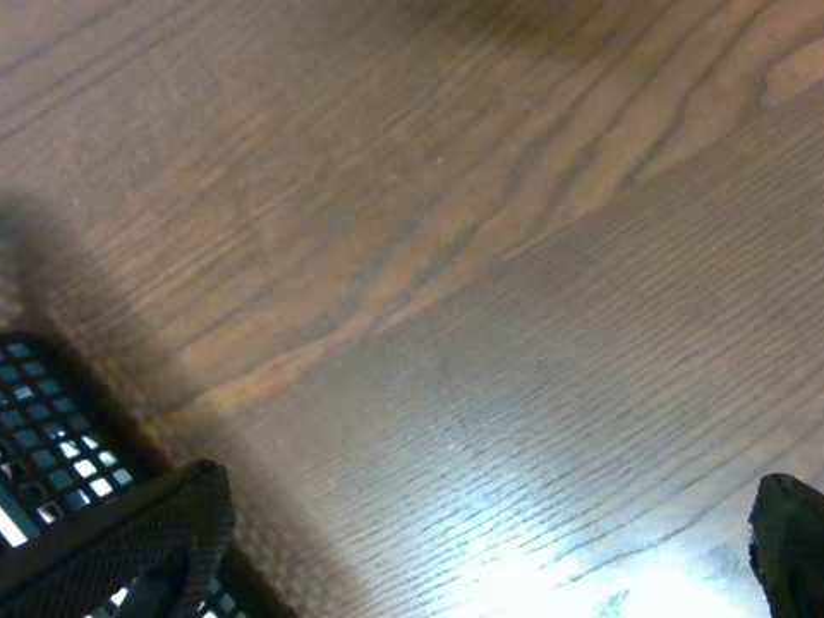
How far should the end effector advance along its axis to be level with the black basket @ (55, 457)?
137 millimetres.
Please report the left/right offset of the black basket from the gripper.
208 millimetres left.
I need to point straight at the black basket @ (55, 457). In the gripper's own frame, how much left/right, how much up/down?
208 millimetres left / 104 millimetres down.
